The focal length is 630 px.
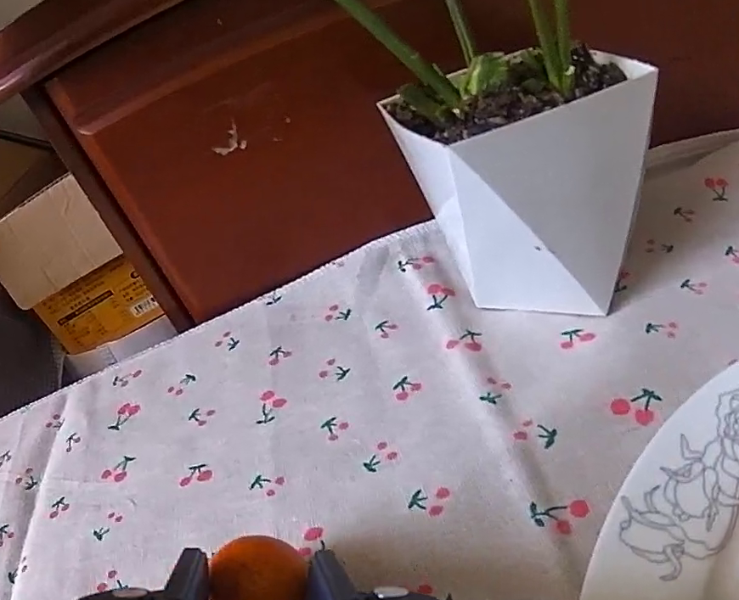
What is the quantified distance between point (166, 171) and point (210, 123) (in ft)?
0.099

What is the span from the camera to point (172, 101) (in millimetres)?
253

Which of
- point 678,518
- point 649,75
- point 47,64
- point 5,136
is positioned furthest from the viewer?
point 5,136

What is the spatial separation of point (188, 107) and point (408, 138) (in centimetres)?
10.0

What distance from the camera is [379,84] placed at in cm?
26.5

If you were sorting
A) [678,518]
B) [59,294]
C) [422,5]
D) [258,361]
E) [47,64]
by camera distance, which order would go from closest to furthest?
[678,518]
[47,64]
[422,5]
[258,361]
[59,294]

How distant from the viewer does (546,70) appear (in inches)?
8.03

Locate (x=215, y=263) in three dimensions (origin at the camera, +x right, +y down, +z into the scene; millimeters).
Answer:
(-74, -19, 300)

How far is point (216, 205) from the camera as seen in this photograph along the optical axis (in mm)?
284

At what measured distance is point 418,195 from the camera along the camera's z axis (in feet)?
0.981

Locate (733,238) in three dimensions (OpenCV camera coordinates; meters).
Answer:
(0.156, -0.033, 0.239)

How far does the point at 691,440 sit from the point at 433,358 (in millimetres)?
108

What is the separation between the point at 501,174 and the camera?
0.191m

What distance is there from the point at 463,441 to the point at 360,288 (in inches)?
4.38

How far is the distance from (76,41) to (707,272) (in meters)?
0.263

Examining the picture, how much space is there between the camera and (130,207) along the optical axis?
279 millimetres

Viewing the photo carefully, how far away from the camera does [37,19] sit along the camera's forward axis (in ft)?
0.689

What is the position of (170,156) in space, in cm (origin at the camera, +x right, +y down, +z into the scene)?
(-8.5, -6.6, 26.7)

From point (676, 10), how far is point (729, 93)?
0.057 metres

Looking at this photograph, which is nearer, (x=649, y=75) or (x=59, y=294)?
(x=649, y=75)

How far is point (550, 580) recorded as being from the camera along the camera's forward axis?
0.485 feet

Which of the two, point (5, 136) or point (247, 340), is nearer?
point (247, 340)

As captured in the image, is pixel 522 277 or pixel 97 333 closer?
pixel 522 277
